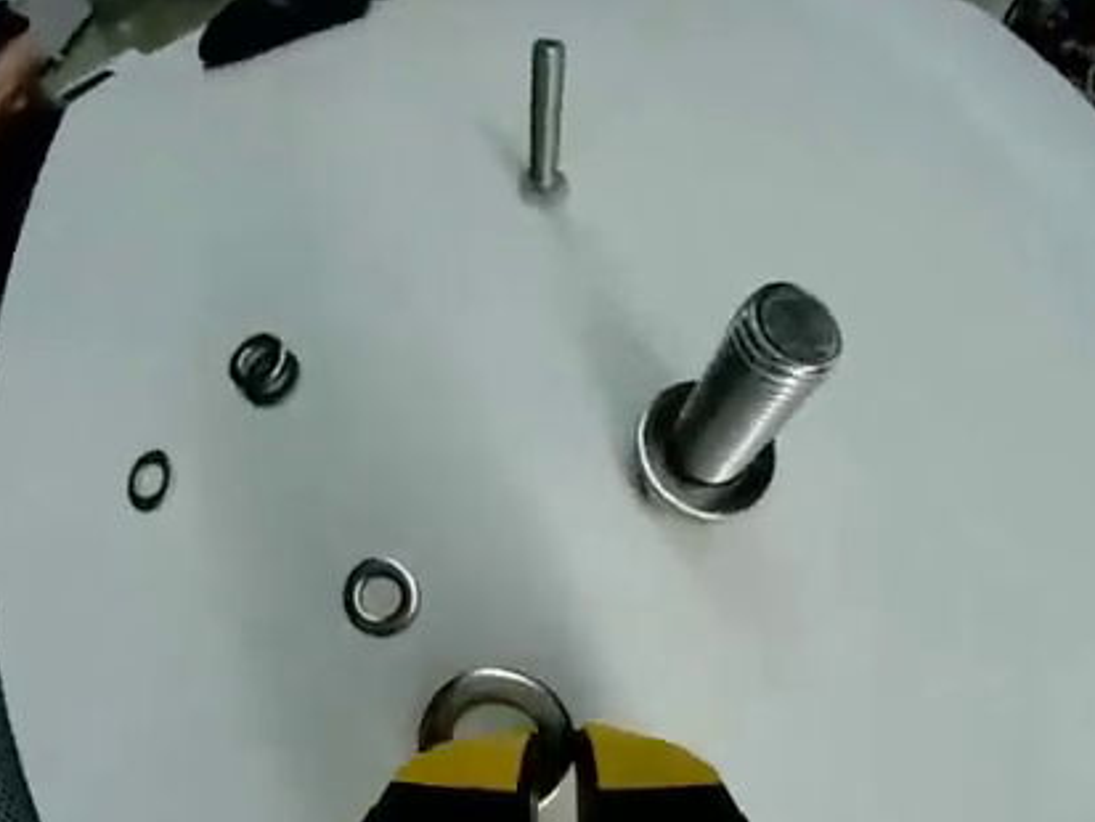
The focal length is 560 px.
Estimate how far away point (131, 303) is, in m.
0.166
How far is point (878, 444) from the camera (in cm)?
14.8
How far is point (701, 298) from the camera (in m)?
0.164
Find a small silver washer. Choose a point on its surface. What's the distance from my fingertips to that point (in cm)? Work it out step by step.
Where the fingertips would meet: pixel (580, 712), depth ≈ 12.8 cm
Small silver washer: pixel (375, 571), depth ≈ 13.5 cm
Ahead = object depth - fingertip depth = 13.5 - 12.8 = 0.7 cm
Right of the fingertips ≈ -5.1 cm
Down from the fingertips ≈ -3.3 cm
Total distance = sqrt(ahead^2 + right^2 + down^2) = sqrt(0.7^2 + (-5.1)^2 + (-3.3)^2) = 6.1 cm
